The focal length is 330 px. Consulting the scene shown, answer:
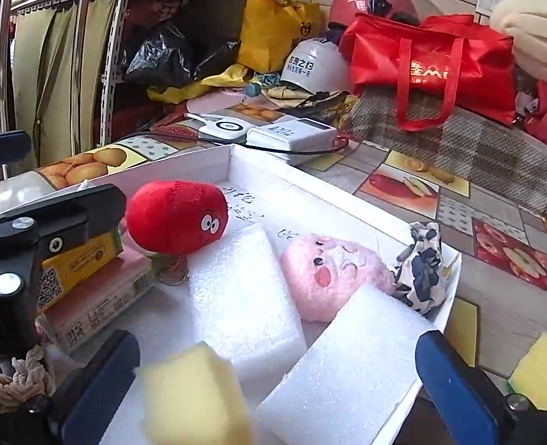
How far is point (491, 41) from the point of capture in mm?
503

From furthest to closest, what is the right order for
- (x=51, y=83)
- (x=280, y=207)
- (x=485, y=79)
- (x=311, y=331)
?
(x=51, y=83) → (x=485, y=79) → (x=280, y=207) → (x=311, y=331)

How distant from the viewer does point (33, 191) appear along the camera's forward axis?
0.266m

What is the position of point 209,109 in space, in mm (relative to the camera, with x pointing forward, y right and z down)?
(866, -178, -312)

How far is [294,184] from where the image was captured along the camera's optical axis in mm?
312

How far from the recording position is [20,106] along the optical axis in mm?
1196

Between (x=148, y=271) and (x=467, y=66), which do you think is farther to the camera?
(x=467, y=66)

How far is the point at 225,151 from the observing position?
333 mm

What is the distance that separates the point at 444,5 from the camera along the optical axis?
743mm

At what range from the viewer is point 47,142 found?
117.1 centimetres

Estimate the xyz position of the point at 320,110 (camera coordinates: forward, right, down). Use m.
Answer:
(0.772, 0.115, -0.274)

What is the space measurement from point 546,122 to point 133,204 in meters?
0.793

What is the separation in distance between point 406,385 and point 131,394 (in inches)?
5.10

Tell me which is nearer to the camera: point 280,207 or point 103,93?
point 280,207

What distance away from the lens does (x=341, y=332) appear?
0.479ft

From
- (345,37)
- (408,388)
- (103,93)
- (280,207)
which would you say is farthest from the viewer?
(103,93)

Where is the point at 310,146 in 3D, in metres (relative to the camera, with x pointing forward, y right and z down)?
(0.433, 0.049, -0.102)

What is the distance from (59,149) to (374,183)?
1.269m

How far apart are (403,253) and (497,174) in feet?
1.756

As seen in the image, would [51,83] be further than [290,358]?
Yes

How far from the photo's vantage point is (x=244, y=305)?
0.160 metres

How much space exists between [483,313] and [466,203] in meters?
0.265

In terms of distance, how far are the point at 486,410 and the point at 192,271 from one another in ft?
0.541
